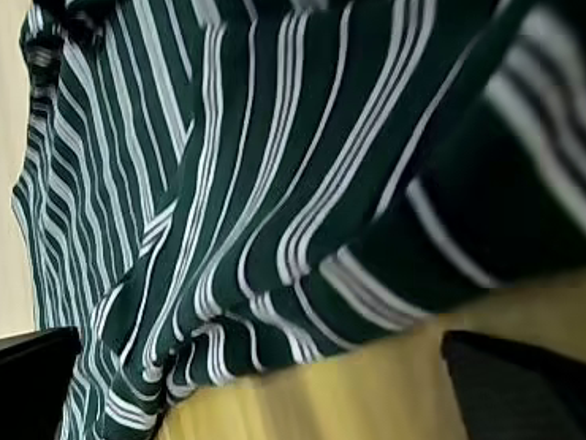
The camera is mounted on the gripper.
How far into the scene is the point at (187, 140), counting from the camera? 0.168 meters.
Find the depth of the point at (189, 119). 0.171 meters.
I'd like the distance from the camera to the point at (73, 7). 0.236 meters.
Estimate the extra distance from the camera to the point at (121, 325) compared with the point at (239, 222). 0.057 meters.
